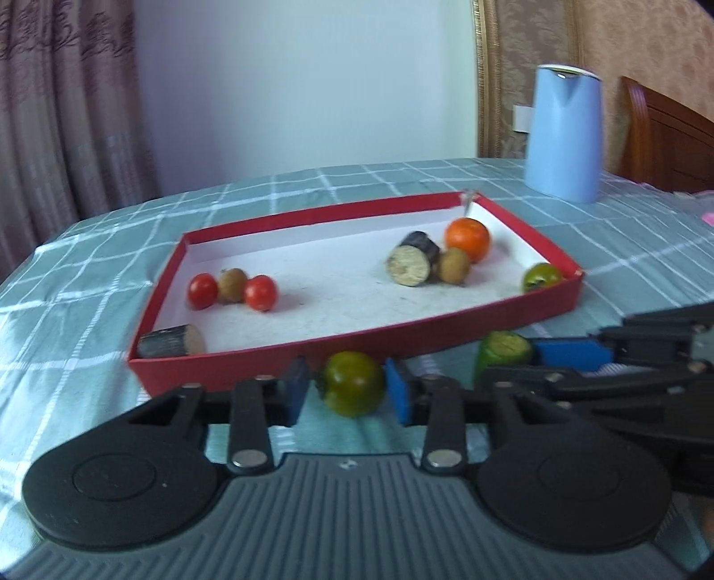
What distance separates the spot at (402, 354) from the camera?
19.1 centimeters.
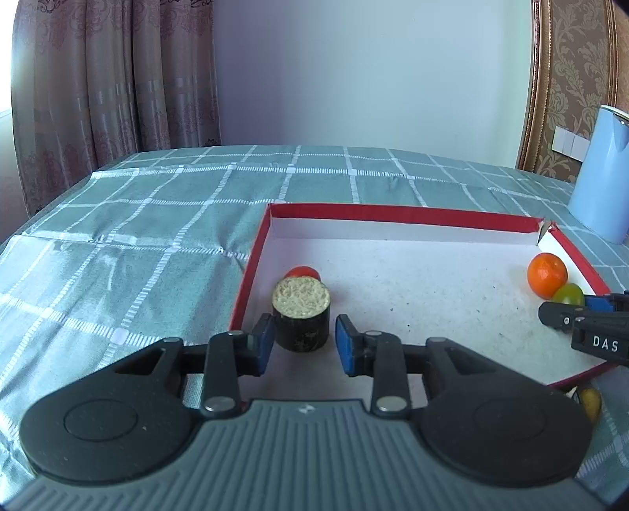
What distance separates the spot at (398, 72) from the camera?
88.3 centimeters.
